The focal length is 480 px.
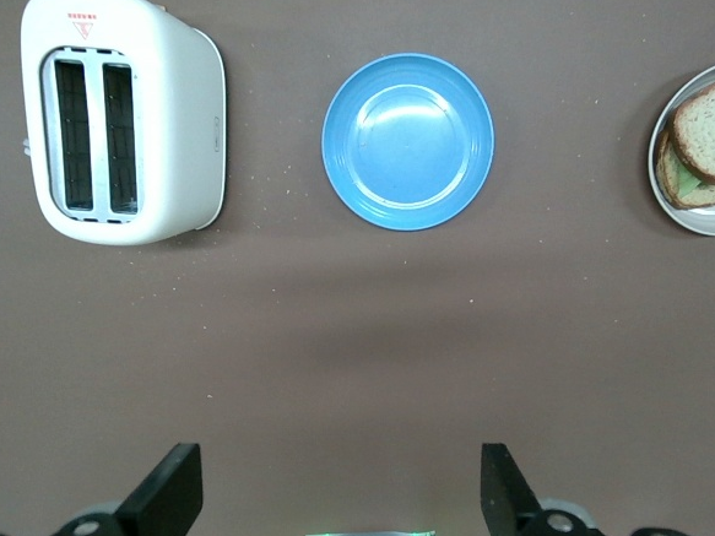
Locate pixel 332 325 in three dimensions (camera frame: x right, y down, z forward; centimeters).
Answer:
(-3.2, 7.6, 63.0)

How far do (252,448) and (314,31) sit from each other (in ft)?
1.820

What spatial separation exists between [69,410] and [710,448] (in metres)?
0.906

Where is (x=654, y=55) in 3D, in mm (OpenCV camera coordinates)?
(341, -244, 533)

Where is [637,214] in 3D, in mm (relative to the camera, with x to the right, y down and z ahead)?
(347, -67, 575)

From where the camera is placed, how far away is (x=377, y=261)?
1.990 ft

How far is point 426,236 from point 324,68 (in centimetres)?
23.3

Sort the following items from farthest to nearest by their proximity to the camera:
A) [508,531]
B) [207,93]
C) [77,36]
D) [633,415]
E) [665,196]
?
[633,415]
[665,196]
[207,93]
[77,36]
[508,531]

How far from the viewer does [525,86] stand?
0.548 meters

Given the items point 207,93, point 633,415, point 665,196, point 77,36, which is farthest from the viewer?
point 633,415

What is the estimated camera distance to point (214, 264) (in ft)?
2.030

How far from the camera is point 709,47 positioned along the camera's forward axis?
52.8 cm

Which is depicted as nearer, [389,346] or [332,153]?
[332,153]

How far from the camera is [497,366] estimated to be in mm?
630

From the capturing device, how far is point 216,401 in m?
0.665

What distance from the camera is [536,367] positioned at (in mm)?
628

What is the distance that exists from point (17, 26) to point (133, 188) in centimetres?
27.6

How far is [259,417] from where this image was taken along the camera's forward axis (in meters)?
0.667

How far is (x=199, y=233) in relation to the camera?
2.001ft

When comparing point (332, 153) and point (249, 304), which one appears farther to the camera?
point (249, 304)

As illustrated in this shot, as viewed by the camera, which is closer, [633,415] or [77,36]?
[77,36]

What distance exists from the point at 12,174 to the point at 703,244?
870mm

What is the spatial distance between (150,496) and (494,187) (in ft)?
1.743
